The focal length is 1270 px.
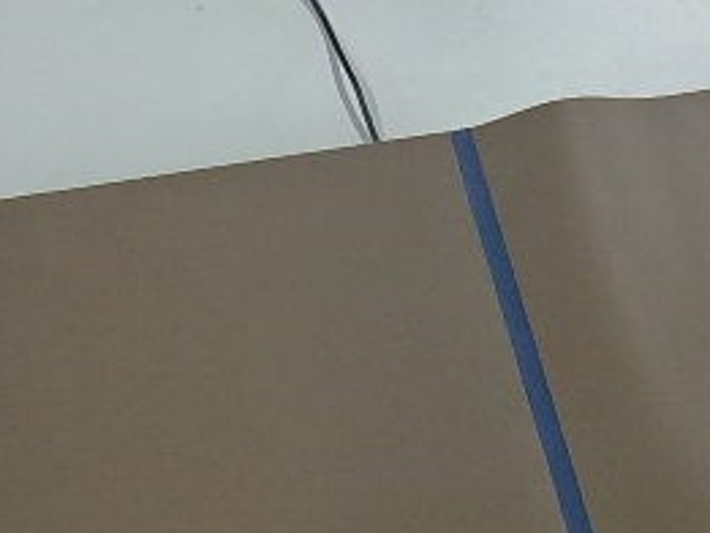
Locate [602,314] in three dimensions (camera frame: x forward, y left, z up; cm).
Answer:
(54.3, -10.7, -2.0)

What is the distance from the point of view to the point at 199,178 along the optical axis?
56.2 centimetres

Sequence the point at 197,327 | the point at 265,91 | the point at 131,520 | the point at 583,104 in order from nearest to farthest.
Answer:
the point at 131,520 < the point at 197,327 < the point at 583,104 < the point at 265,91

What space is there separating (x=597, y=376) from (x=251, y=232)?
0.16 meters

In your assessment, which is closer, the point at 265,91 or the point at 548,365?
the point at 548,365

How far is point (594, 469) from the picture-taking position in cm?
51.0

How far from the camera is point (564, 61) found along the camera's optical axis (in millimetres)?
734

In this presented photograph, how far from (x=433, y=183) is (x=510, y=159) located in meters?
0.04

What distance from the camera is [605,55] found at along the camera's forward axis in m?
0.74

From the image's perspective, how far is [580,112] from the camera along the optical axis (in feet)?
1.92

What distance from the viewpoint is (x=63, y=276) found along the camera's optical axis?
537 millimetres

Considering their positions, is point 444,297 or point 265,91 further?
point 265,91

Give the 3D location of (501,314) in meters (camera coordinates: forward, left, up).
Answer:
(0.540, -0.063, -0.020)

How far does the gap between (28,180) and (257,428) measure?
0.24 m

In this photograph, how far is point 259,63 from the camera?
2.357 feet

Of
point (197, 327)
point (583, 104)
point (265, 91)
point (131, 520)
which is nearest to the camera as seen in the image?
point (131, 520)

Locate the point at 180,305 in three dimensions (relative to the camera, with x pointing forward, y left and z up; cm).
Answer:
(53.4, 7.3, -1.7)

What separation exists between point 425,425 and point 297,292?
0.261 ft

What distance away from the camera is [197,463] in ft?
1.65

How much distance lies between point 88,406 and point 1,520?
56 millimetres

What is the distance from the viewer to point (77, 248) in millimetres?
543

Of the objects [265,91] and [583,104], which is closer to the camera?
[583,104]

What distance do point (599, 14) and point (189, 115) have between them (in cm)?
24.6
